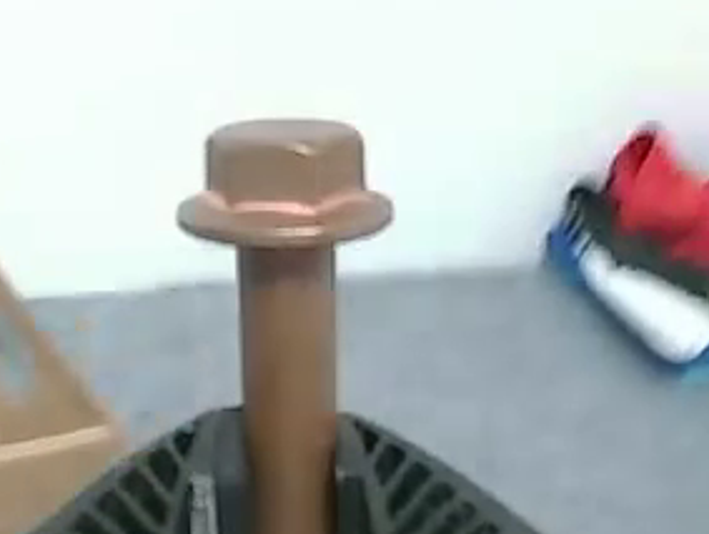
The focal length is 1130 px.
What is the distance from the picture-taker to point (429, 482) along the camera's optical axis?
10.9cm

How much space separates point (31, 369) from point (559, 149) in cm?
39.8

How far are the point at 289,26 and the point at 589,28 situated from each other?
209mm

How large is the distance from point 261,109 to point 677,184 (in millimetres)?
298

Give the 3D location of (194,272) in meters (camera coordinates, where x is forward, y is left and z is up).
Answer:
(0.619, 0.088, -0.003)

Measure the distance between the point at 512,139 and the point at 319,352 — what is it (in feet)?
1.932

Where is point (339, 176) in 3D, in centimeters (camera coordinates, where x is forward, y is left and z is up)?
(11.6, 0.2, 0.9)

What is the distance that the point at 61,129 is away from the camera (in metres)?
0.533

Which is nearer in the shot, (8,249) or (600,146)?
(8,249)

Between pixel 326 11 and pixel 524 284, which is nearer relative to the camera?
pixel 326 11

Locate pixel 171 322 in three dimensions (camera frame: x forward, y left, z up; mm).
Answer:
(584, 95, -28)

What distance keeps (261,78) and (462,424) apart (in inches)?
8.03

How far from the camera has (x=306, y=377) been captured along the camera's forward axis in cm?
12.1

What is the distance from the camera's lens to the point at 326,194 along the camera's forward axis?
0.115m

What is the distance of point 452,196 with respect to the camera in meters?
0.694

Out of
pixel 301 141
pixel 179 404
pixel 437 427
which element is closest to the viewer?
pixel 301 141

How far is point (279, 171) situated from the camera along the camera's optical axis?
0.369ft

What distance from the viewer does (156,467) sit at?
0.124 metres

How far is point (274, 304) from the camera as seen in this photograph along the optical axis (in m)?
0.118

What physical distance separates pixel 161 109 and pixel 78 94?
44mm

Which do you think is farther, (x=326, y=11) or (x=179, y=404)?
(x=326, y=11)

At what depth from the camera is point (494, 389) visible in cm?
61.5

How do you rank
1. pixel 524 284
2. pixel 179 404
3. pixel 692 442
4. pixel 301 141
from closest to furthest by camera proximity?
pixel 301 141
pixel 179 404
pixel 692 442
pixel 524 284
